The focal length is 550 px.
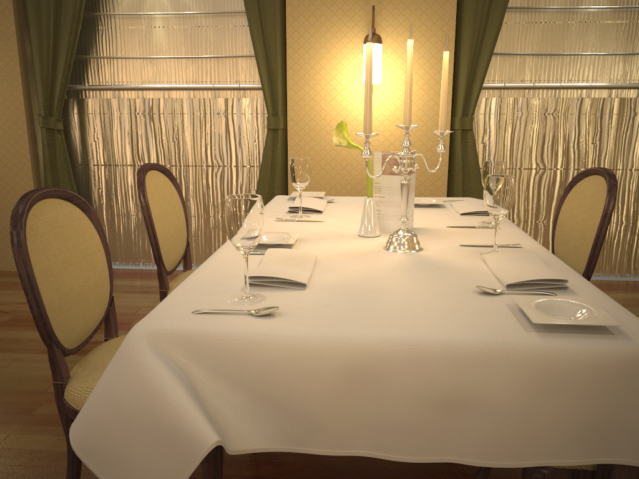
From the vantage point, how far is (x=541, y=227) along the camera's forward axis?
12.8 feet

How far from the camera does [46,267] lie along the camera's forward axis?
4.65ft

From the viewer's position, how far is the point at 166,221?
2.26 m

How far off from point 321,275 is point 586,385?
2.10ft

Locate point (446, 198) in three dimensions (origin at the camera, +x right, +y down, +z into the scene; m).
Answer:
(0.60, -0.19, 2.63)

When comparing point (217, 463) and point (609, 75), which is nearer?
point (217, 463)

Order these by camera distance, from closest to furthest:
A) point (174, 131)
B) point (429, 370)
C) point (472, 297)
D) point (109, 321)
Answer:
point (429, 370) < point (472, 297) < point (109, 321) < point (174, 131)

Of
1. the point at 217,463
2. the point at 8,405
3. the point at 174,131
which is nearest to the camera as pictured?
the point at 217,463

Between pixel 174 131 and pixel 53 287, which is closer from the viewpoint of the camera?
pixel 53 287

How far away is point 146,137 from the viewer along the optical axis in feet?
13.2

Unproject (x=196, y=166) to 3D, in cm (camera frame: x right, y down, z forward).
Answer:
(-90, -53, 403)

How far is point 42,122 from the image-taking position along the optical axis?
387 cm

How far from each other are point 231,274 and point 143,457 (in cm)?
52

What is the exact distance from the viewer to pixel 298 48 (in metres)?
3.61

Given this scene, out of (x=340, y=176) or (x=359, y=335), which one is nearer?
(x=359, y=335)

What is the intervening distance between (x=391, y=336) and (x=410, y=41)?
2.95 ft

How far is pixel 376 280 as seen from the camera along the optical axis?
4.42 ft

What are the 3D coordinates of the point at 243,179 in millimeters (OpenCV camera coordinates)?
(-550, -433, 4017)

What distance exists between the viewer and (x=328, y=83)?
365cm

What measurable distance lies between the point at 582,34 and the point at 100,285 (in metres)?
3.47

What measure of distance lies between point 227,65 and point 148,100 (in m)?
0.62

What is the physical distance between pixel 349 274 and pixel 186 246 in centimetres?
128

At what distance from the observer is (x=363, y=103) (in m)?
3.66
